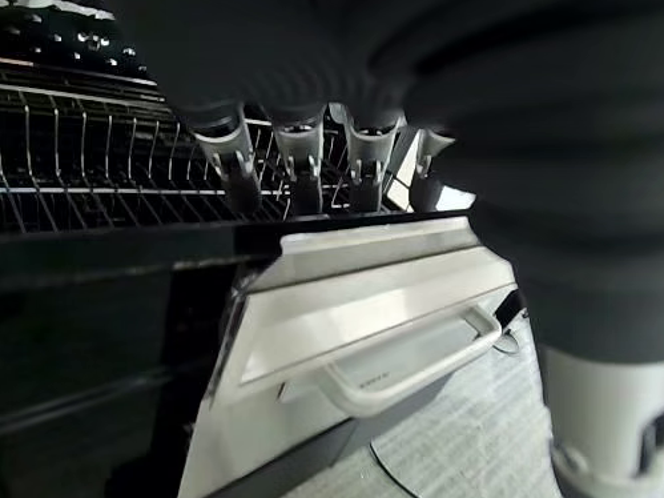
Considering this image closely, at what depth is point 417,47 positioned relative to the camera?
6.3 cm

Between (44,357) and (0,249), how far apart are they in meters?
0.04

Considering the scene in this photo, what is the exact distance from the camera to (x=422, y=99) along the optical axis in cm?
7.0

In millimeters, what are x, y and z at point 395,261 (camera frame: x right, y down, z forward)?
(31, 6, 200)

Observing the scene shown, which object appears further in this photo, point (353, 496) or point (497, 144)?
point (353, 496)

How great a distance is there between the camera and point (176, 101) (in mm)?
97

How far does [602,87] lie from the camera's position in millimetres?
50

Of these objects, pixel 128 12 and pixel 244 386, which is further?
pixel 244 386

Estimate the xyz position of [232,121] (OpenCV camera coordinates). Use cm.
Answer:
(-3.0, -3.8, 13.4)

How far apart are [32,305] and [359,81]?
0.339ft

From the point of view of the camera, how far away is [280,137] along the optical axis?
0.531ft

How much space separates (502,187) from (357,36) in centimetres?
3.2

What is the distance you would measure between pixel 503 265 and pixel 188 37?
263 millimetres

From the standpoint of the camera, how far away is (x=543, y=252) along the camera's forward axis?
0.06 metres

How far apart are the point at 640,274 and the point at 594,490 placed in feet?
0.17

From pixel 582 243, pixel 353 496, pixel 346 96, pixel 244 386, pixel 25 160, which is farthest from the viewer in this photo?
pixel 353 496

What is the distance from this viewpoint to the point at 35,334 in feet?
0.40

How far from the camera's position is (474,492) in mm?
701

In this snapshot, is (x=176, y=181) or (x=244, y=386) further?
(x=176, y=181)

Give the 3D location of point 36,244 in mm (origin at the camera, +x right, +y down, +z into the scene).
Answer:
(-68, -1, 104)

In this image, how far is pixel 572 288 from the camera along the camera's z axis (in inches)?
2.52

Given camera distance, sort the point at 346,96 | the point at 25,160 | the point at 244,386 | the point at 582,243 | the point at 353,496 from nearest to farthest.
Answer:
the point at 582,243 → the point at 346,96 → the point at 244,386 → the point at 25,160 → the point at 353,496

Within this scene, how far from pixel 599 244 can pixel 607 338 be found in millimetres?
19
